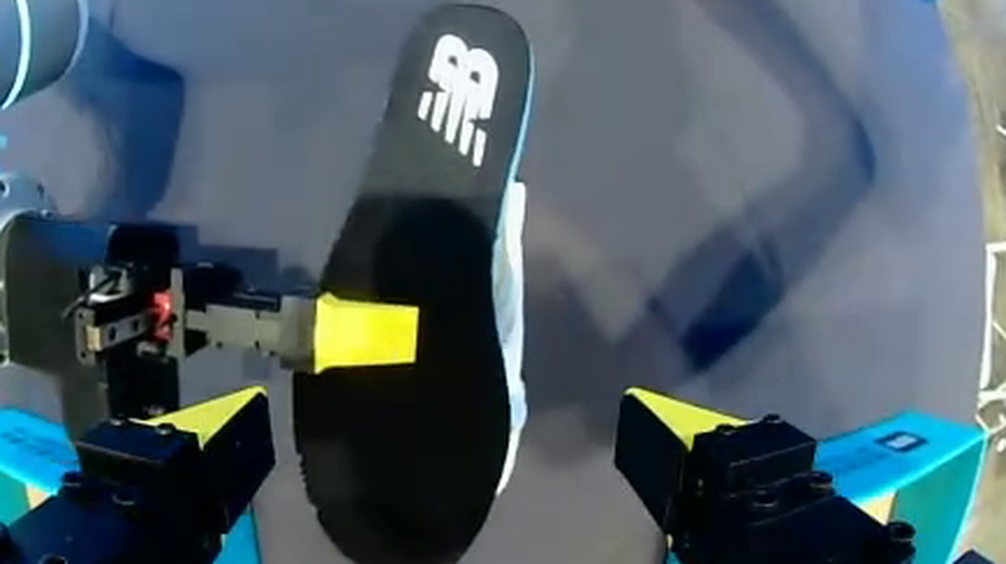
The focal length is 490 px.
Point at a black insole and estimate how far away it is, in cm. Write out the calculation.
Location: (403, 444)
Edges: (321, 284), (492, 295)
Size in pixels = √((492 - 321)² + (295 - 284)²) = 171 px
Actual size ≈ 6.6 cm
Depth = focal length · actual size / size in pixels = 490 · 6.6 / 171 = 18.9 cm
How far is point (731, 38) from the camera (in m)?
0.434
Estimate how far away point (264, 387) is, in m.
0.398
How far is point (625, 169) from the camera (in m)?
0.417
